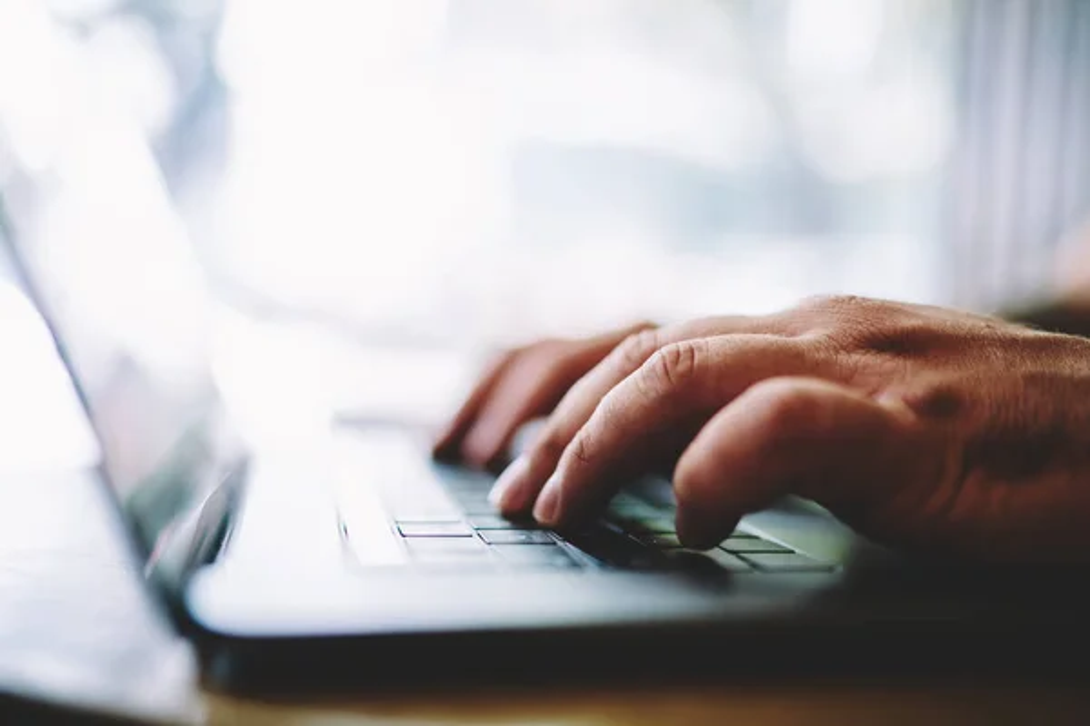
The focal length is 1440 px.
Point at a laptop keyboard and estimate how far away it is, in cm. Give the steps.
Pixel: (576, 549)
Edges: (391, 516), (831, 567)
Size in the image = sqrt((831 - 391)^2 + (567 - 516)^2) = 443 px
True size ≈ 11.5 cm
Distance = focal length * true size / size in the image = 1440 * 11.5 / 443 = 37.4 cm
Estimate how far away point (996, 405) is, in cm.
37.5
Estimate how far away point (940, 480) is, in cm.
35.7
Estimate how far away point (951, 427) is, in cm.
36.6
